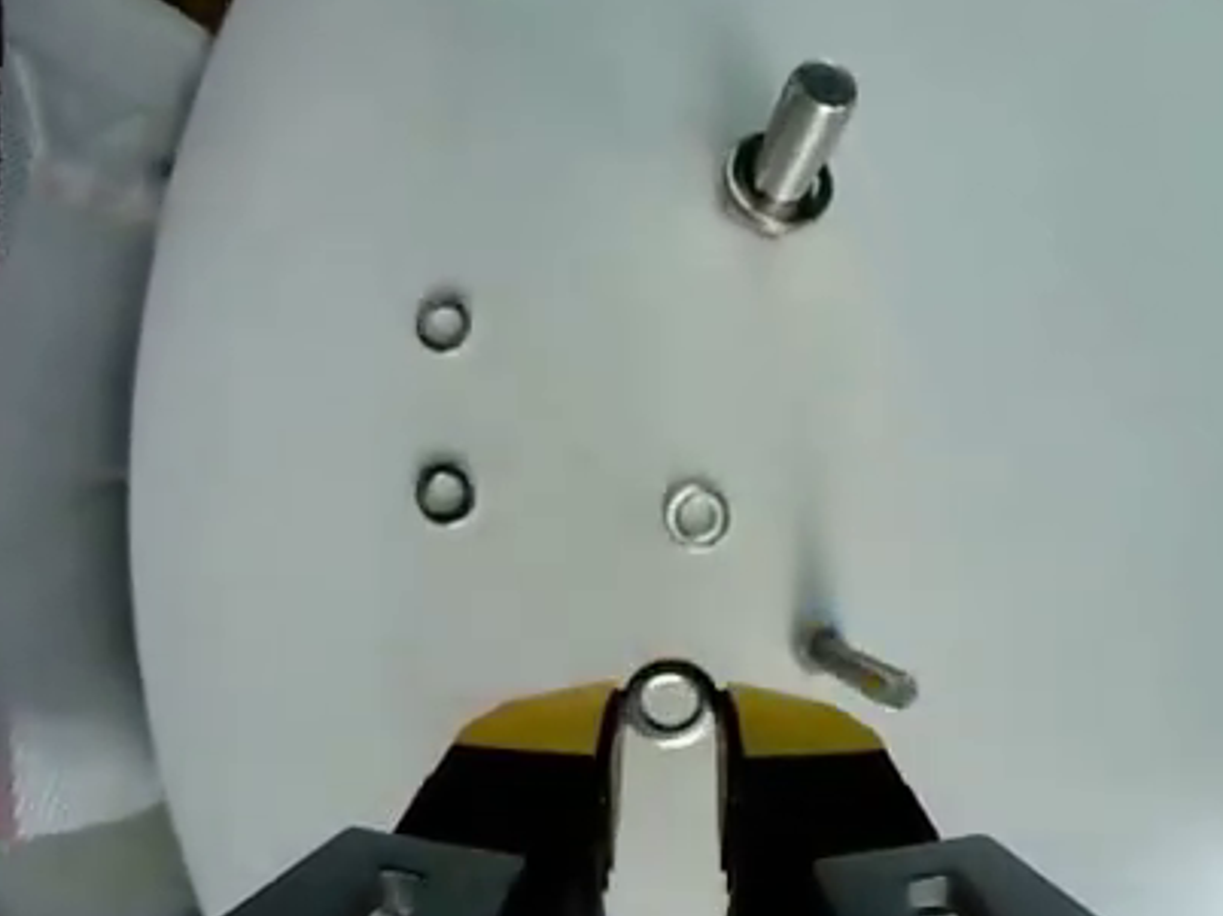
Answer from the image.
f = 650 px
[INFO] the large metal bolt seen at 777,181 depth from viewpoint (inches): 7.2
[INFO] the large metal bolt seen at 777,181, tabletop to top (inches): 2.6
